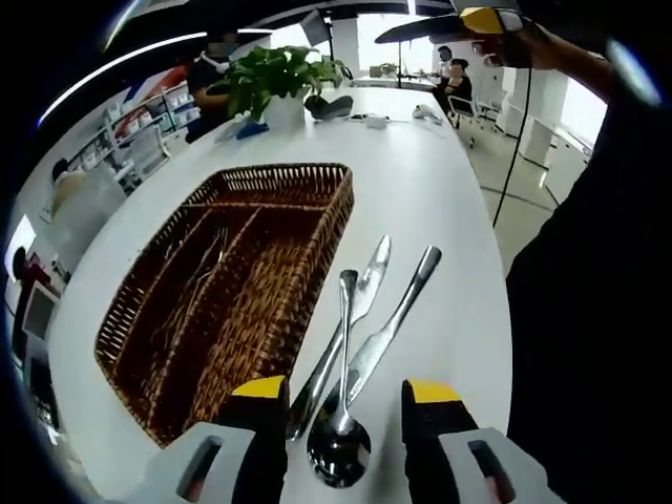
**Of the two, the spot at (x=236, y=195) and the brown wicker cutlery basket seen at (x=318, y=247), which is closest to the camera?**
brown wicker cutlery basket seen at (x=318, y=247)

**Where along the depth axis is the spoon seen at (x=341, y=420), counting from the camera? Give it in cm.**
14.0

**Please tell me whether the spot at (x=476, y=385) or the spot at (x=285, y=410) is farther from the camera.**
spot at (x=476, y=385)

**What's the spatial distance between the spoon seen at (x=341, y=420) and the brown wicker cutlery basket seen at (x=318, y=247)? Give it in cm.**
14.5

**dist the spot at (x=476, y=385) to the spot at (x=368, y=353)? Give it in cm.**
10.0

